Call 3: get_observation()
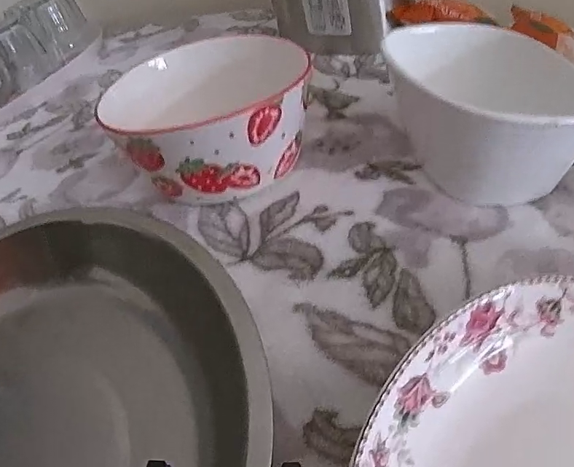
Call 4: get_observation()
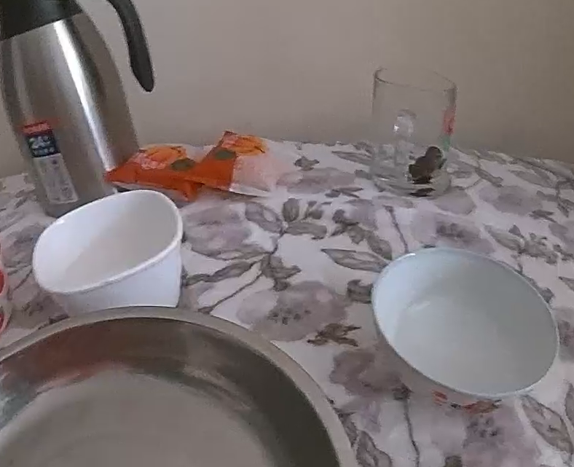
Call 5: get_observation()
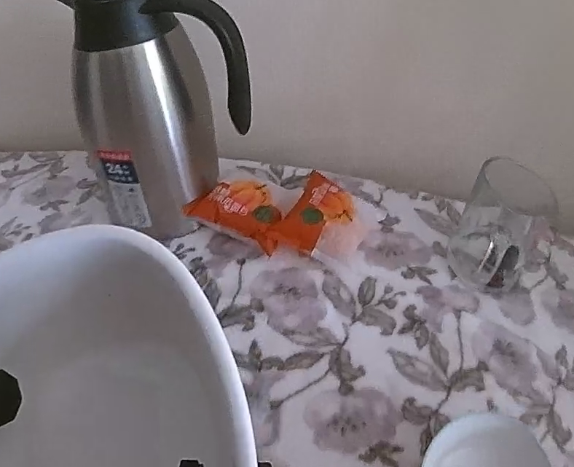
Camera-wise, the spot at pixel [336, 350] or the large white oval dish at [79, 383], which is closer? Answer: The large white oval dish at [79, 383] is closest.
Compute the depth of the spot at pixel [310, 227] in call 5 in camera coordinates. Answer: I'd estimate 16.5 inches.
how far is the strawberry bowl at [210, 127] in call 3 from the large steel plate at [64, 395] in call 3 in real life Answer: Best guess: 5.2 inches.
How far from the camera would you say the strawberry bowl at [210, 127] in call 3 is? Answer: About 7.4 inches.
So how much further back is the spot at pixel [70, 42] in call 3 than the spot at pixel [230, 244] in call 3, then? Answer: By about 9.7 inches.
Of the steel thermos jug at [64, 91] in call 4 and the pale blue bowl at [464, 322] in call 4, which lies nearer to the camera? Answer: The pale blue bowl is closest.
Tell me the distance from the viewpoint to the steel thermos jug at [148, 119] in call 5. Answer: Its depth is about 14.4 inches.
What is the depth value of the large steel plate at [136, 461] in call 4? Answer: Roughly 7.6 inches.
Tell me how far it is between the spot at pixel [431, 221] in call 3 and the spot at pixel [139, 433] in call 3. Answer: The distance is about 6.4 inches.
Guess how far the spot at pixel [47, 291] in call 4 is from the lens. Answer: Its depth is about 10.0 inches.
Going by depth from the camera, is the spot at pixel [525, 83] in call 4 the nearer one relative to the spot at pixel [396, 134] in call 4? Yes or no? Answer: No
